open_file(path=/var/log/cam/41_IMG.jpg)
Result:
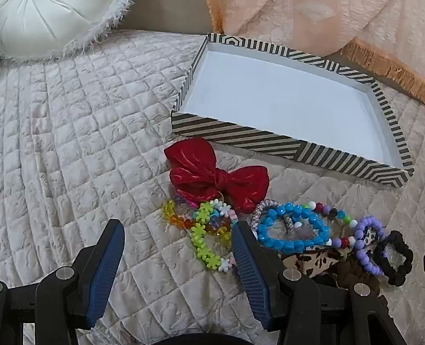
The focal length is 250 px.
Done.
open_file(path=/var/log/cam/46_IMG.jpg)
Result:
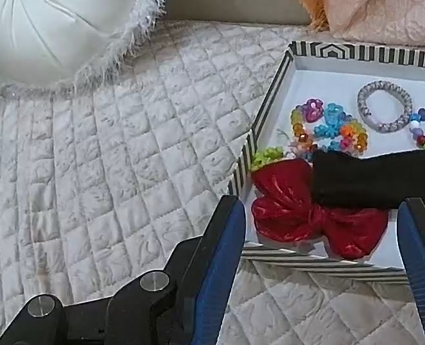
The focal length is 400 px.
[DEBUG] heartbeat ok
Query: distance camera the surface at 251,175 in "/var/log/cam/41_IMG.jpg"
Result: 25.0 centimeters
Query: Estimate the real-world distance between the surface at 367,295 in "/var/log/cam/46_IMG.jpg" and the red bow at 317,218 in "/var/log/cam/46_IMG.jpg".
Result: 6.7 centimeters
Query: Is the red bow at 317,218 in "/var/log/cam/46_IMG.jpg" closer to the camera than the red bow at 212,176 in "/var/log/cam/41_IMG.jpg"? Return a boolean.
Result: False
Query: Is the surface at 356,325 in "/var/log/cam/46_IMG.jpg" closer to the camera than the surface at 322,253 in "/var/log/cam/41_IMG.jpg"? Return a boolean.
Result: False
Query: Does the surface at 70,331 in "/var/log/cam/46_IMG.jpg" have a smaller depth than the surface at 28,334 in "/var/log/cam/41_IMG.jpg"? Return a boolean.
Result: True
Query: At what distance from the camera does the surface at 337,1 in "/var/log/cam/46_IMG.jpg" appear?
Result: 41.3 centimeters
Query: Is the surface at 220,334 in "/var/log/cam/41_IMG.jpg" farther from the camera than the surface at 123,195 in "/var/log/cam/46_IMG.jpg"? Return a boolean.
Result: False
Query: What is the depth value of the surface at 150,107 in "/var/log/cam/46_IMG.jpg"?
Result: 43.7 centimeters
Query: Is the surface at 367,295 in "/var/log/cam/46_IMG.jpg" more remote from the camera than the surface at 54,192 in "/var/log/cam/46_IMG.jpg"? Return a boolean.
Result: False
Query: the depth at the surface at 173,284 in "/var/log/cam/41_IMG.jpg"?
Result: 19.3 centimeters
